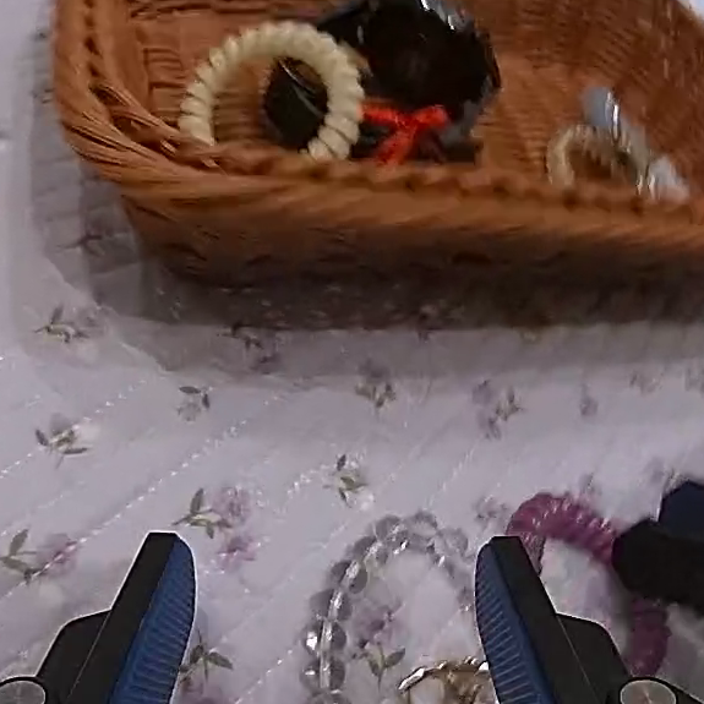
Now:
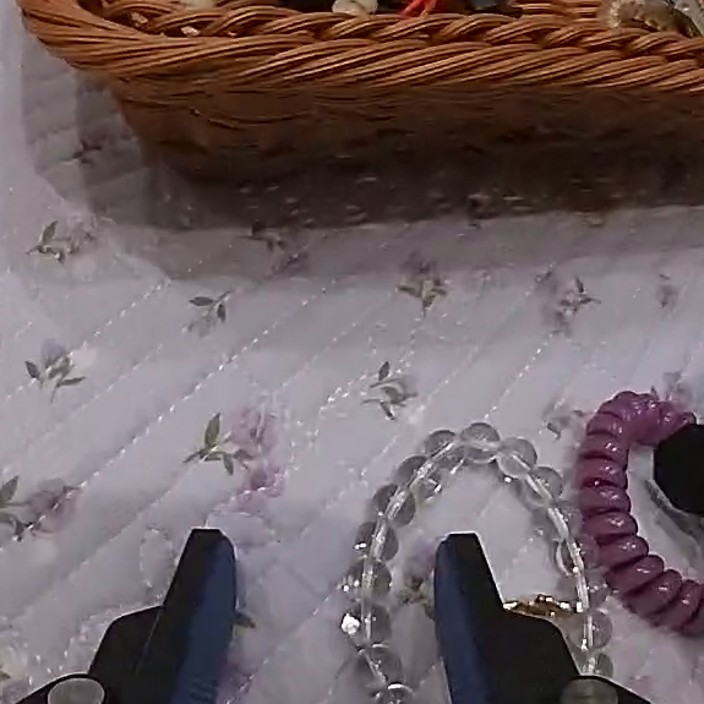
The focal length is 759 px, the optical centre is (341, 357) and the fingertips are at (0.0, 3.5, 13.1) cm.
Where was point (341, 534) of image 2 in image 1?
[304, 597]
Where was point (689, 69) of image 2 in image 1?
[625, 222]
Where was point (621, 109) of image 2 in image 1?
[563, 245]
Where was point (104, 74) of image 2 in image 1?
[128, 188]
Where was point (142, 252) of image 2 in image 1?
[138, 342]
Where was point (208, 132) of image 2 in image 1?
[204, 242]
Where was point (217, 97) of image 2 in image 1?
[221, 218]
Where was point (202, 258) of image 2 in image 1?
[190, 351]
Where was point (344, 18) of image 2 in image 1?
[335, 159]
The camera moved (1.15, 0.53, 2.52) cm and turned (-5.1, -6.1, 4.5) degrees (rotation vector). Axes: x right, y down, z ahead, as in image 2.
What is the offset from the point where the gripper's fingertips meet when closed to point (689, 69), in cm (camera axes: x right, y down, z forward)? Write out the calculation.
In image 1: (625, 222)
Lens distortion: too large to triangulate
Depth ≈ 14.3 cm
Right of the camera ≈ 7.5 cm
Down from the camera ≈ -6.2 cm
From the fingertips = (right, down, depth) − fingertips = (7.5, -6.2, 14.3) − (0.0, 3.5, 13.1) = (7.5, -9.7, 1.2) cm
Would closing now pinch that exact spot? no
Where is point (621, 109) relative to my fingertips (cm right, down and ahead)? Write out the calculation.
In image 1: (563, 245)
Lens distortion: too large to triangulate
Depth ≈ 16.9 cm
Right of the camera ≈ 6.8 cm
Down from the camera ≈ -6.0 cm
From the fingertips = (right, down, depth) − fingertips = (6.8, -6.0, 16.9) − (0.0, 3.5, 13.1) = (6.8, -9.5, 3.8) cm
Would closing now pinch that exact spot? no
